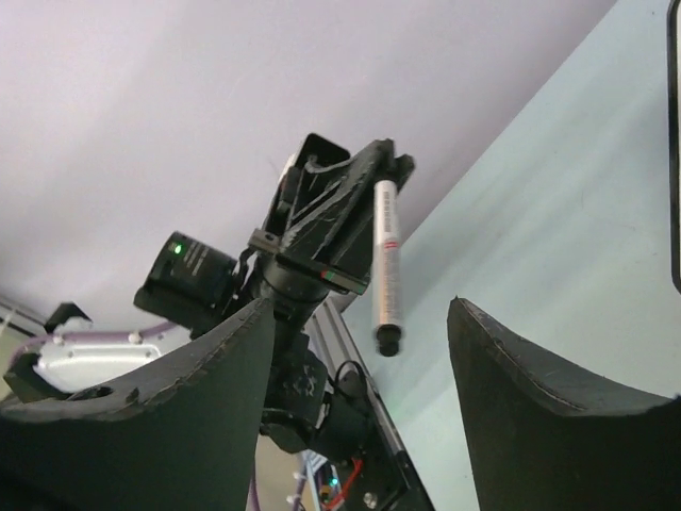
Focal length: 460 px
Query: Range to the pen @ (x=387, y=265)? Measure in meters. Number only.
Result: 0.181
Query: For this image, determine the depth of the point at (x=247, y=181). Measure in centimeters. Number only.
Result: 69.8
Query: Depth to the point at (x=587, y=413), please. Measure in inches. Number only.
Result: 2.3
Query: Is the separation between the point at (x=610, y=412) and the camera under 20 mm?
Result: No
